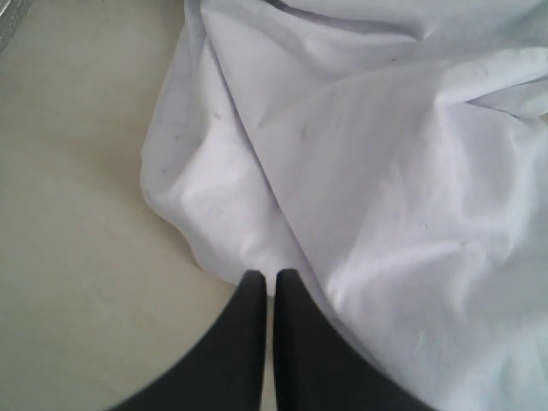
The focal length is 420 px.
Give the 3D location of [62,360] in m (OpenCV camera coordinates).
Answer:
(-0.132, 0.109, 0.269)

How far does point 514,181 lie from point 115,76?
11.37 inches

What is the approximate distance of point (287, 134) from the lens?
9.28 inches

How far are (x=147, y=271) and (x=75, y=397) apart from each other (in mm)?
84

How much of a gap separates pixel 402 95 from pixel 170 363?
0.640 feet

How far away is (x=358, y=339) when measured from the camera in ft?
0.649

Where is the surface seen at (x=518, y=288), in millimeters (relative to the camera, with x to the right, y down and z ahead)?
(114, 47, 197)

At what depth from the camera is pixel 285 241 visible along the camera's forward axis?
225 mm

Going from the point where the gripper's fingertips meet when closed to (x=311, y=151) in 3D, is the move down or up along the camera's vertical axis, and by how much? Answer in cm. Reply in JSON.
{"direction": "up", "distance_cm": 5.1}

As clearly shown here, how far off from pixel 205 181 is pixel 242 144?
3.2 centimetres

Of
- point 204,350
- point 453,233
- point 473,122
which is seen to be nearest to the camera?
point 204,350

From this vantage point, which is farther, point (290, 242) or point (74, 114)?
point (74, 114)

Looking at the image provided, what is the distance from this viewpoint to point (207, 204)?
23.2 centimetres

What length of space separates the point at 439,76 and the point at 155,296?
0.669 feet

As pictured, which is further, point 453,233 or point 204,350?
point 453,233

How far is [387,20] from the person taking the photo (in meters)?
0.249

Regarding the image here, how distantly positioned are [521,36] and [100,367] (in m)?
0.310

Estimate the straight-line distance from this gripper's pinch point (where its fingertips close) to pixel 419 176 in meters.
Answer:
0.097

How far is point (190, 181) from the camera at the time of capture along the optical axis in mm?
234

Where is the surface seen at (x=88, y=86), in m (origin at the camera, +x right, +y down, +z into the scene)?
(-0.148, -0.082, 0.342)

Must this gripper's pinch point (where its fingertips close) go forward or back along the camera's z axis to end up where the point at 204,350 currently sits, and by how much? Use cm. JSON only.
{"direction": "back", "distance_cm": 4.3}

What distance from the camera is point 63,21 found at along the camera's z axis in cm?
37.5

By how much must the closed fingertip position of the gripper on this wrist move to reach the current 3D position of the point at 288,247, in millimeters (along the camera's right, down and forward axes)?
(9, 0, 103)

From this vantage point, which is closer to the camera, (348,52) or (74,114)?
(348,52)

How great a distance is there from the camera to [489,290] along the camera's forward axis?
0.191m

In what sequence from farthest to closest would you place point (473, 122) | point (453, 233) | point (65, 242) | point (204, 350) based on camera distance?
point (65, 242)
point (473, 122)
point (453, 233)
point (204, 350)

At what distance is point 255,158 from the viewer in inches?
9.72
